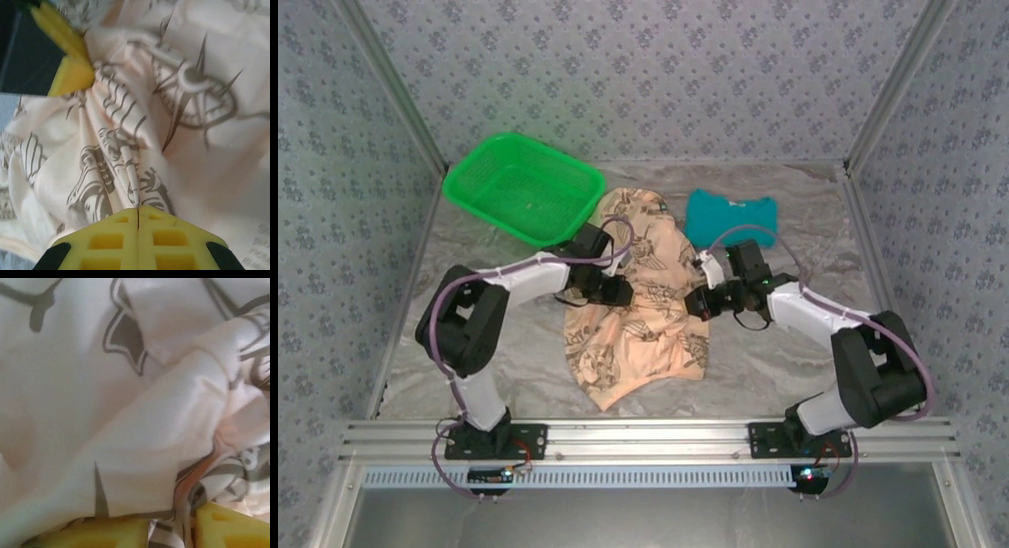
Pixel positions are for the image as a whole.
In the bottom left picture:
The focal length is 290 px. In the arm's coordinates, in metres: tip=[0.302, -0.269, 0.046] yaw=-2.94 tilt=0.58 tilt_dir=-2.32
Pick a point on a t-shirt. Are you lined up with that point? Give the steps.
T-shirt: at (168, 416)
Going straight down, the gripper lands at: (168, 519)
Gap right in the picture ≈ -0.006 m
Gap up in the picture ≈ 0.035 m
Picture right, in the arm's axes = (cos(yaw), sin(yaw)) = (cos(-2.94), sin(-2.94)) = (-0.980, -0.200)
Picture up, in the arm's axes = (-sin(yaw), cos(yaw)) = (0.200, -0.980)
Move = gap right × picture right + gap up × picture up = -0.006 × (-0.980, -0.200) + 0.035 × (0.200, -0.980) = (0.013, -0.033) m
Goal = tip + move = (0.302, -0.269) + (0.013, -0.033) = (0.315, -0.302) m
Length of the move = √(0.013² + (-0.033)²) = 0.035 m
Lined up (within 0.02 m)? 0.035 ≥ 0.02, so no
